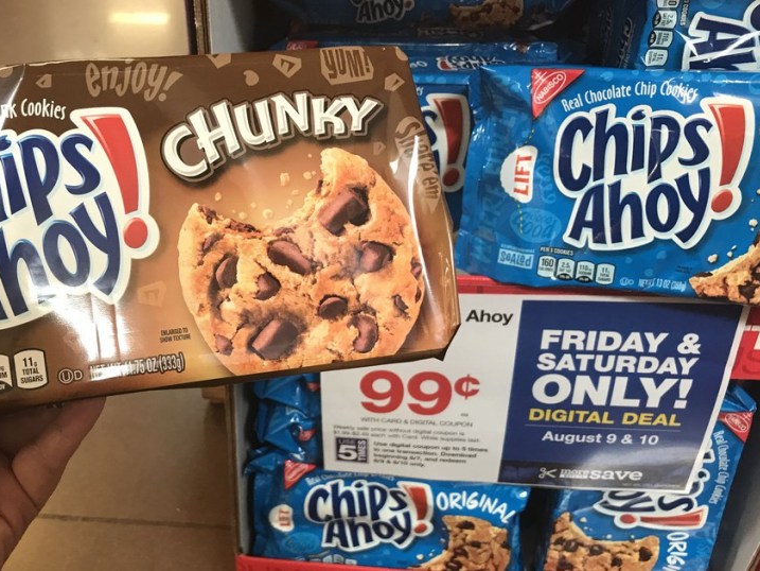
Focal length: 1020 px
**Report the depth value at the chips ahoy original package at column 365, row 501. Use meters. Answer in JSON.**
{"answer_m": 0.577}

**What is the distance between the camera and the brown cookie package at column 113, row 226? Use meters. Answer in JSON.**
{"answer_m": 0.406}

